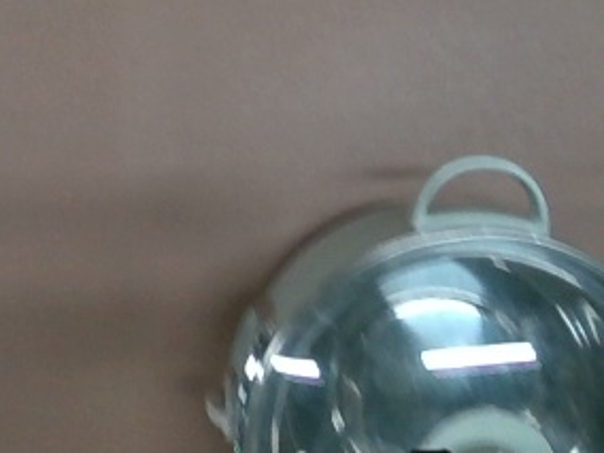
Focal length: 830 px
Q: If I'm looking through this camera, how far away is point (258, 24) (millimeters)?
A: About 548 mm
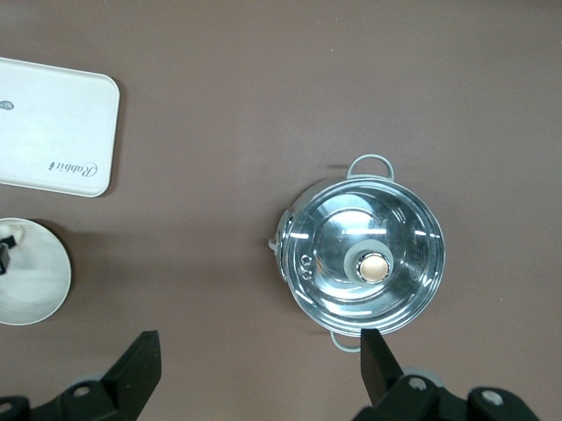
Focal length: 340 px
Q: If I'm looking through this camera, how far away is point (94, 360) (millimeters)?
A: About 651 mm
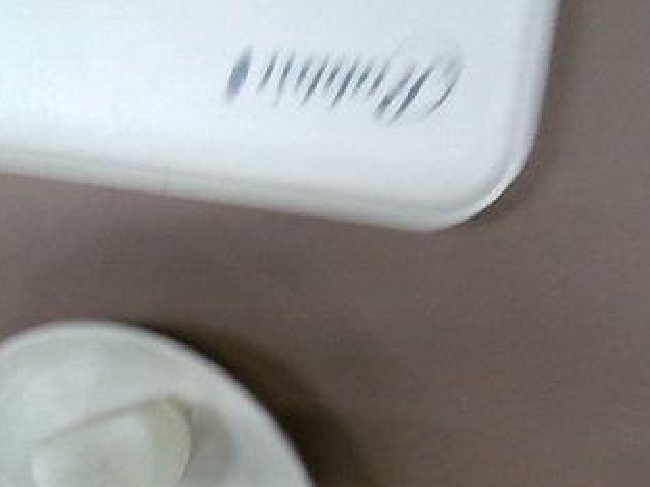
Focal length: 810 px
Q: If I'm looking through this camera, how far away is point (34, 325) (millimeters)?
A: About 351 mm
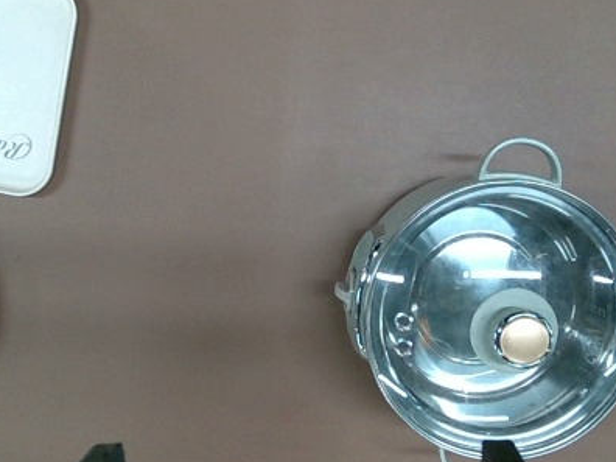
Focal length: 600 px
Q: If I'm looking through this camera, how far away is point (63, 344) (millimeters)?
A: About 651 mm
